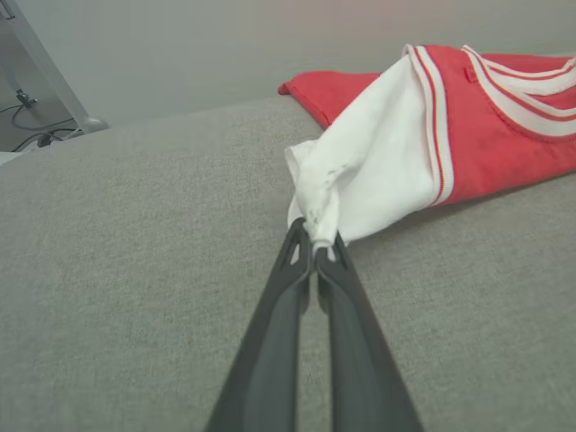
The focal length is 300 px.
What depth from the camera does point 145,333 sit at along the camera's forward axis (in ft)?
0.532

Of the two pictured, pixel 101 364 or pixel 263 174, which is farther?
pixel 263 174

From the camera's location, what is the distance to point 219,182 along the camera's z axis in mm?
226

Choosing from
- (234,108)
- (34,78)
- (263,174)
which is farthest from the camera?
(34,78)

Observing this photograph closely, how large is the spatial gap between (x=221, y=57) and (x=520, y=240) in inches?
18.54

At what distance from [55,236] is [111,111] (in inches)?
15.39

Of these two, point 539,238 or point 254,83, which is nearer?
point 539,238

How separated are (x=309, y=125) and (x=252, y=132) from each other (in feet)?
0.169

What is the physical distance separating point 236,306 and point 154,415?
0.199ft

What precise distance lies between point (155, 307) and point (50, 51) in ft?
1.630

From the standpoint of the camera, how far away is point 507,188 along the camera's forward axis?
192mm

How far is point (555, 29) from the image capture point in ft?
1.601

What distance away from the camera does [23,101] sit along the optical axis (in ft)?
3.557

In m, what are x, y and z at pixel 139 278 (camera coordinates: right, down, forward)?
(-0.090, 0.038, 0.183)

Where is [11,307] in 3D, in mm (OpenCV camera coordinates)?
(-172, 57, 184)

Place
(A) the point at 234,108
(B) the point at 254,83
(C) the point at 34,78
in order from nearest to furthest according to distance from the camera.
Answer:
(A) the point at 234,108 < (B) the point at 254,83 < (C) the point at 34,78

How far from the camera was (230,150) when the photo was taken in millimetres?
249

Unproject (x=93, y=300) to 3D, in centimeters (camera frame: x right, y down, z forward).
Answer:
(-11.5, 5.0, 17.8)

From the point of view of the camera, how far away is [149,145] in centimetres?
27.1

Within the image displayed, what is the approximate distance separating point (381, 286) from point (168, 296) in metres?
0.122

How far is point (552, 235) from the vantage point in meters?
0.169

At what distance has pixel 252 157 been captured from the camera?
23.9cm
